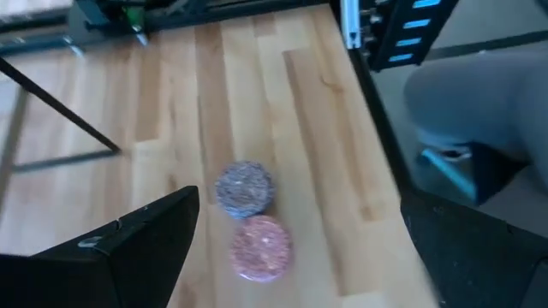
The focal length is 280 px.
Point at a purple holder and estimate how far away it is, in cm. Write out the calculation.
Location: (261, 248)
Edge pixels: (261, 216), (261, 281)
Size in the image = 281 − 216 = 65 px
Real size ≈ 6.0 cm
Distance = focal length × real size / size in the image = 280 × 6.0 / 65 = 25.8 cm
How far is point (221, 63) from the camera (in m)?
0.419
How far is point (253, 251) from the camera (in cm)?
26.7
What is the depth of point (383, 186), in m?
0.326
